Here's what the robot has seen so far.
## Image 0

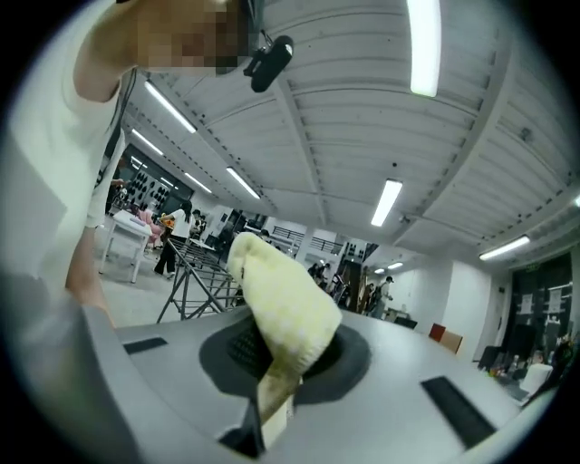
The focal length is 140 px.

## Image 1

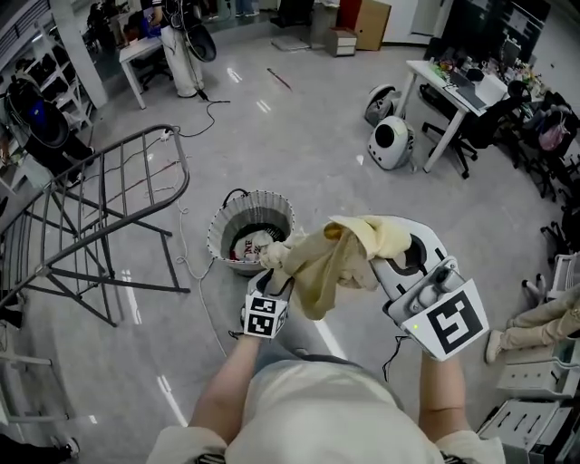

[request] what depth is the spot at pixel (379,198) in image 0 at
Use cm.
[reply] 224 centimetres
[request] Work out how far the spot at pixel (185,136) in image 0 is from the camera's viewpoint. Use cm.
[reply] 235 centimetres
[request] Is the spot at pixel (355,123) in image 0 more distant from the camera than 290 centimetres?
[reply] no
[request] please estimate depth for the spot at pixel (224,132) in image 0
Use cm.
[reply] 204 centimetres
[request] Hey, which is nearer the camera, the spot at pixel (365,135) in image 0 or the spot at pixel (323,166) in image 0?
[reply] the spot at pixel (365,135) in image 0
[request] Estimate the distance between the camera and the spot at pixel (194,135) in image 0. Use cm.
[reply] 226 centimetres
